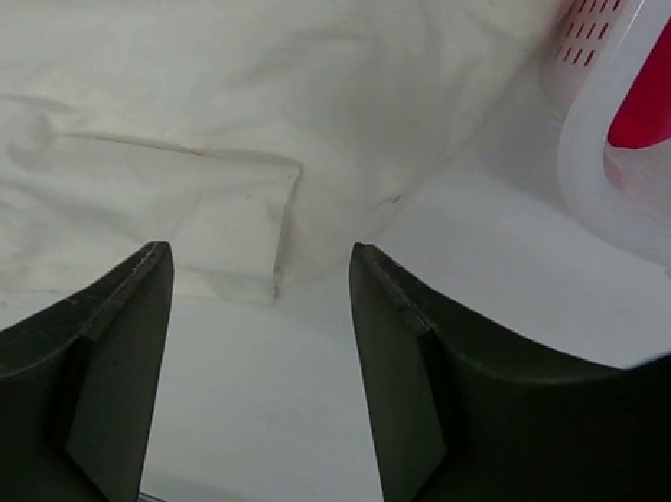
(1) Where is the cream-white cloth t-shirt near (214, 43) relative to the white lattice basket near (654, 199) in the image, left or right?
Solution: left
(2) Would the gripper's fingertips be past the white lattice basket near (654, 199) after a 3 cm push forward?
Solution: nope
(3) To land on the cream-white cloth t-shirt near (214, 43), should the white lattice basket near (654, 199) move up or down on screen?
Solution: up
